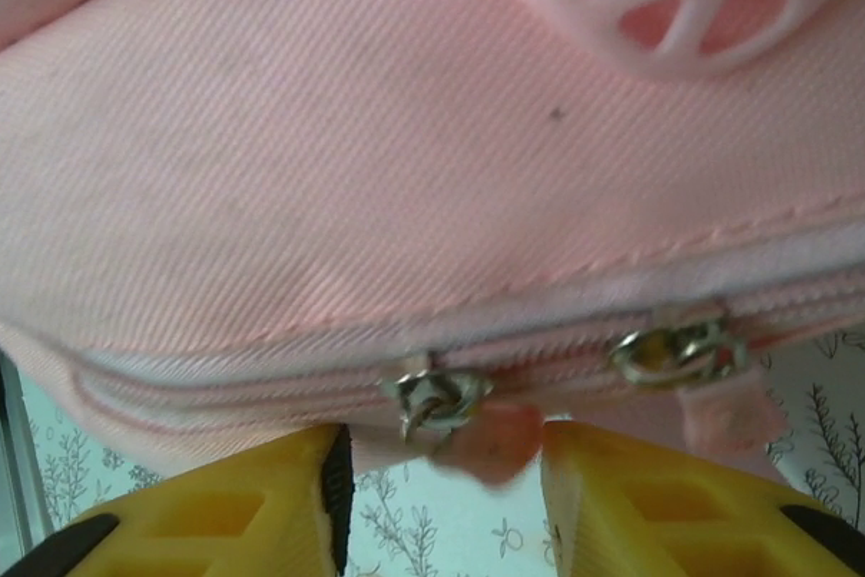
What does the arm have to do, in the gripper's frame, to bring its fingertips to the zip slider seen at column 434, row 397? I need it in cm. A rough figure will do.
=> Shift 0 centimetres to the left, 2 centimetres up and 1 centimetre back.
